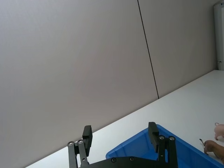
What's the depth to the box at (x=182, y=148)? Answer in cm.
33.0 cm

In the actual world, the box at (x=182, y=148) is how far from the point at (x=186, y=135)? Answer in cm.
12.0 cm

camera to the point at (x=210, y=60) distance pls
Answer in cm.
79.6 cm

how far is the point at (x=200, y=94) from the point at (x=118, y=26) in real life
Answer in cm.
47.3 cm

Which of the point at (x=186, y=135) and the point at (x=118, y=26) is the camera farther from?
the point at (x=118, y=26)

